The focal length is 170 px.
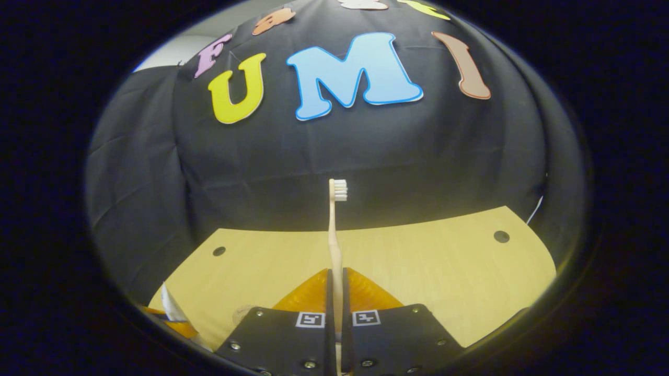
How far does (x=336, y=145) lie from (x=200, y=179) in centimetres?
67.8

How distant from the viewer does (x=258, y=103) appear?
44.4 centimetres

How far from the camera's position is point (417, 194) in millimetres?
435

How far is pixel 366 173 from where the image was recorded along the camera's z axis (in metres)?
0.447

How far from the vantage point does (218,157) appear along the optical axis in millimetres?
556

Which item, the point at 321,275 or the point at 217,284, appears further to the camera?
the point at 217,284

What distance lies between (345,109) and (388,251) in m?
0.418

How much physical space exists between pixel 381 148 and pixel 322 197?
0.237 metres

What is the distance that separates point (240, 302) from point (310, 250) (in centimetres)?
23.8

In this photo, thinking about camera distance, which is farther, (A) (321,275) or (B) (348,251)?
(B) (348,251)

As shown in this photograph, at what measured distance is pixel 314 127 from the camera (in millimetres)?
433

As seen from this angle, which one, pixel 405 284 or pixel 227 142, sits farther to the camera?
pixel 227 142

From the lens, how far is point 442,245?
1.061 ft

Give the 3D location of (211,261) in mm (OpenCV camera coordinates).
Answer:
(-376, 237, 367)

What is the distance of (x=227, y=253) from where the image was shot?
409mm

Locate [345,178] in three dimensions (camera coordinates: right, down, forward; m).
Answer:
(0.028, -0.046, 0.467)

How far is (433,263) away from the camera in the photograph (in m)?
0.283
